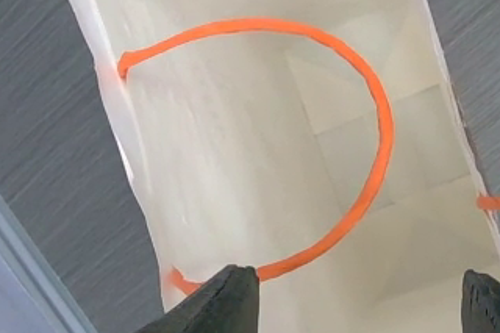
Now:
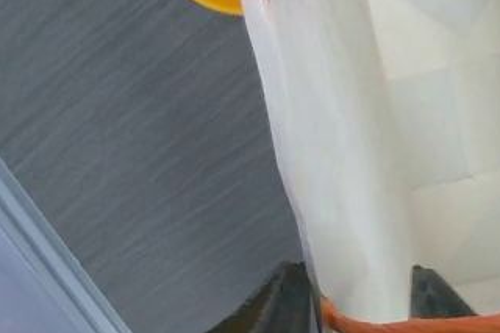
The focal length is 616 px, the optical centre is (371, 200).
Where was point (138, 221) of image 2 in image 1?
[107, 241]
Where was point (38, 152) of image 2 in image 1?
[29, 187]
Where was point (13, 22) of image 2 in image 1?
[11, 83]
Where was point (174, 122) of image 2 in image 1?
hidden
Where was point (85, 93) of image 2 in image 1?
[66, 137]
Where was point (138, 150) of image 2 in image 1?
[107, 183]
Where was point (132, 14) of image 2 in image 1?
hidden
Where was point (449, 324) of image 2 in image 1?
on the gripper
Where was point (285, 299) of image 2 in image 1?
on the gripper
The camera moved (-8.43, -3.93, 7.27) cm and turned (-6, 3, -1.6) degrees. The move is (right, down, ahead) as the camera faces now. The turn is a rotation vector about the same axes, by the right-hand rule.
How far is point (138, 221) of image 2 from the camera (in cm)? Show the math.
Match in image 1: (107, 241)
Lens distortion: small
Corrected for the turn = (107, 241) rotated by (6, -3, 1.6) degrees = (68, 169)
Parallax in x = 68 - 138 = -70 px
Pixels from centre = 68 - 371 = -303 px
Depth = (focal length * move right - pixels from centre * move ahead) / parallax = (616 * (-8.43) - (-303) * 7.27) / (-70) = (-5192.88 - (-2202.81)) / (-70) = -2990.07 / (-70) = 42.7 cm
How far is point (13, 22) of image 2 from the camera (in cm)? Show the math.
Match in image 1: (11, 83)
Lens distortion: too large to triangulate
Depth ~ 41.5 cm
